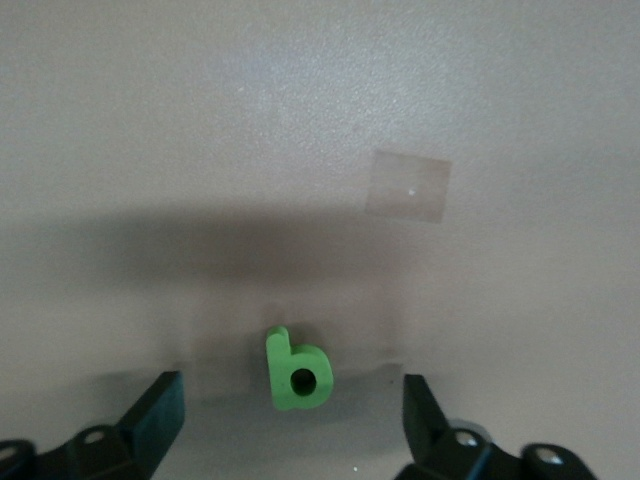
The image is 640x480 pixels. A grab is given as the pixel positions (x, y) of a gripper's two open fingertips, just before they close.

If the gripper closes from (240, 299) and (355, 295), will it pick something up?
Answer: No

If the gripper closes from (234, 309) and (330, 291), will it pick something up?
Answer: No

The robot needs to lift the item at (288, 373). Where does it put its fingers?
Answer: [[244, 370], [355, 355]]

